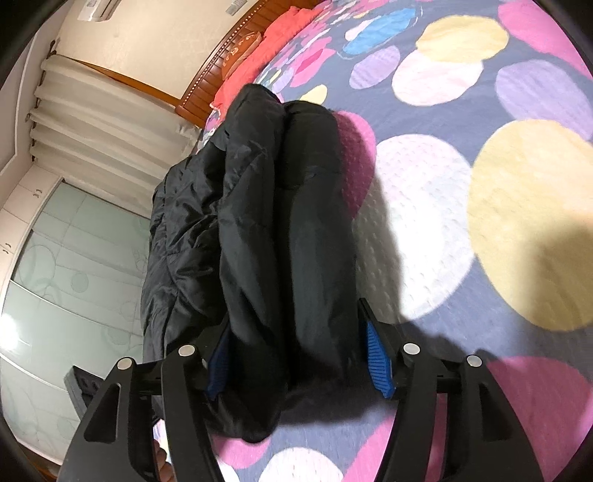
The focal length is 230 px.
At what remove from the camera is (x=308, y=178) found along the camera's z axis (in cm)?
11.7

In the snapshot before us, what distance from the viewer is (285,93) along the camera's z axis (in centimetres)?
34.2

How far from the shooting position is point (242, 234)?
10.2 cm

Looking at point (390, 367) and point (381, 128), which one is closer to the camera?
point (390, 367)

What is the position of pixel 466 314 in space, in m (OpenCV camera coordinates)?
(0.064, 0.025, 0.068)

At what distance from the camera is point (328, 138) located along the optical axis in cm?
13.4

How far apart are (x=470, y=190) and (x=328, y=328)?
87 mm

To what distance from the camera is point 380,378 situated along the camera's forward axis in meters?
0.07

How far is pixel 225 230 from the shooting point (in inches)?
4.25

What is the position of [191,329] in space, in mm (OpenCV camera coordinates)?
(-64, 47, 116)

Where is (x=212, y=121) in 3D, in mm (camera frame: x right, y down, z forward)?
(-612, -887, 1320)

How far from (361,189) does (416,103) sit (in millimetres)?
72

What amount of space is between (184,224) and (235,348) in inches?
3.94

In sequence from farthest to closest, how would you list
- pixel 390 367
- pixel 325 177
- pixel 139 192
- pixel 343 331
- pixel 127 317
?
pixel 139 192 → pixel 127 317 → pixel 325 177 → pixel 343 331 → pixel 390 367

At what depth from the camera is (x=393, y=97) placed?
0.430ft

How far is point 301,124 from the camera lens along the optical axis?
0.14 meters

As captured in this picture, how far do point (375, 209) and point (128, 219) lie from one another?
2602 millimetres

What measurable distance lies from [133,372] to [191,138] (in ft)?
6.36

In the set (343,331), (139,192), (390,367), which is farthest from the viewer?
(139,192)

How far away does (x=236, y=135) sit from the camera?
0.410 feet

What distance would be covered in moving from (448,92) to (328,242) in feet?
0.40

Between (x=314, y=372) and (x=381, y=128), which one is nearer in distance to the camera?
(x=314, y=372)

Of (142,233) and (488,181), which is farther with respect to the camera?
(142,233)
